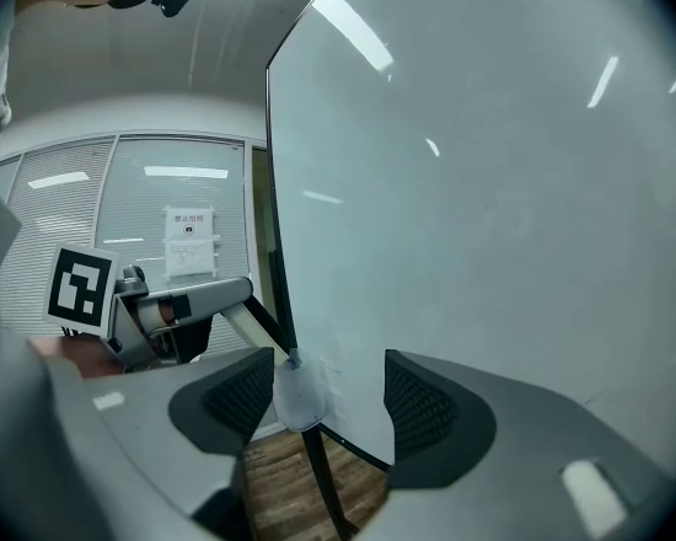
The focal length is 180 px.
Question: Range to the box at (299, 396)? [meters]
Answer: Approximately 0.209 m.

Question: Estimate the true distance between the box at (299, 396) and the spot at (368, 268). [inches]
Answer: Approximately 7.2 in.

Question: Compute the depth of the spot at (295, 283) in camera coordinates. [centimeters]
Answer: Approximately 28.1 cm.

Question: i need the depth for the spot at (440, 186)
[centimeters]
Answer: Approximately 12.0 cm.

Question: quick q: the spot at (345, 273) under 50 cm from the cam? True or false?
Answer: True.

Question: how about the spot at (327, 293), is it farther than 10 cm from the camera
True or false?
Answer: True.

